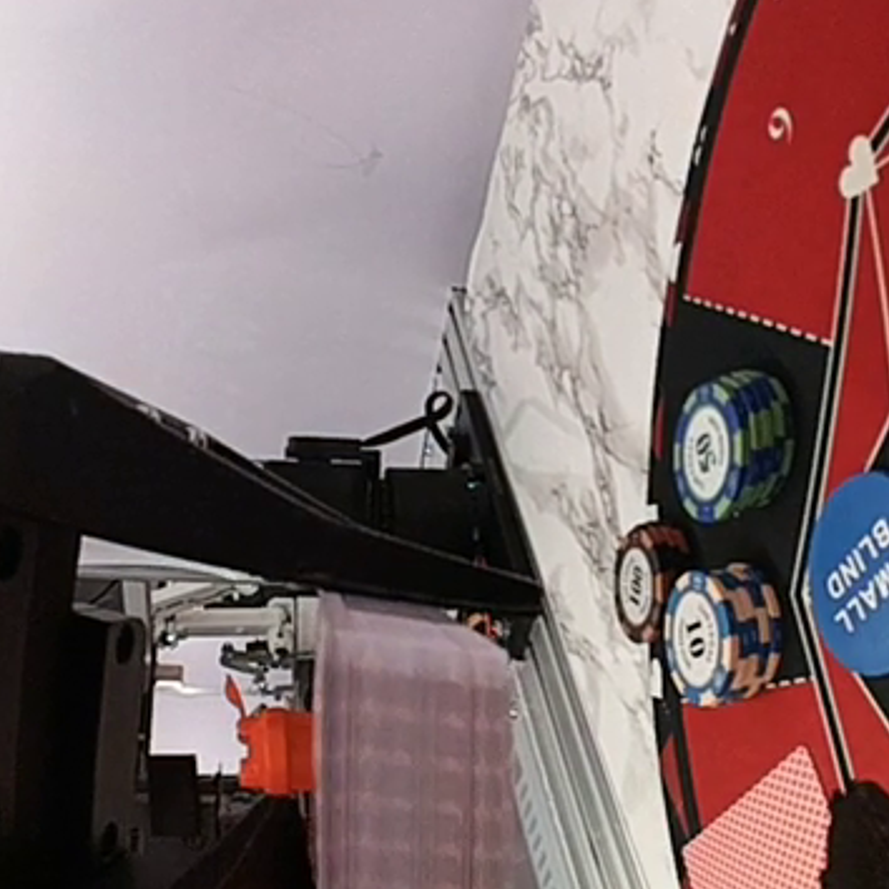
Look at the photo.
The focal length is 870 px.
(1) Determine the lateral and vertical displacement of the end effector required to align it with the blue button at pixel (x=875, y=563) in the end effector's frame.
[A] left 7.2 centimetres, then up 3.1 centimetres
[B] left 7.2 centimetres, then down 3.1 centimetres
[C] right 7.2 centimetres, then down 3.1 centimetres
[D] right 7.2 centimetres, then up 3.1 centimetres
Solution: [C]
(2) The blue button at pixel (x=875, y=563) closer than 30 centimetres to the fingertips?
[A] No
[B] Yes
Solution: [B]
